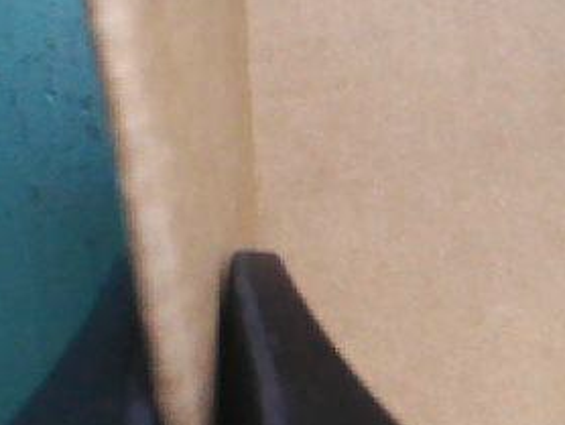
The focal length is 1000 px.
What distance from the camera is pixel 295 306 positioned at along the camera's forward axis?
10.4cm

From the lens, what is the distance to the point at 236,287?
0.353ft

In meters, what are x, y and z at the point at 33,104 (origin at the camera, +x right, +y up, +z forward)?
(-0.067, 0.029, 0.267)

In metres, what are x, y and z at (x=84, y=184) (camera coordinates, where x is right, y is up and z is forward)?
(-0.054, 0.007, 0.271)

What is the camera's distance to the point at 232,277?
11.1 centimetres

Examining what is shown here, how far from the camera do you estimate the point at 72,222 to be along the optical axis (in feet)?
0.894

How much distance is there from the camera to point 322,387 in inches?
3.53

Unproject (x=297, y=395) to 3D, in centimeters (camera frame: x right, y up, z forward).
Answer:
(0.1, -1.5, 8.8)

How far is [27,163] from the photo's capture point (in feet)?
0.883

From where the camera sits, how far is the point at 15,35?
0.867 feet

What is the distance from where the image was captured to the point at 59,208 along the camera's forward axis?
27.2 centimetres

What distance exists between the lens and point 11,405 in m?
0.277
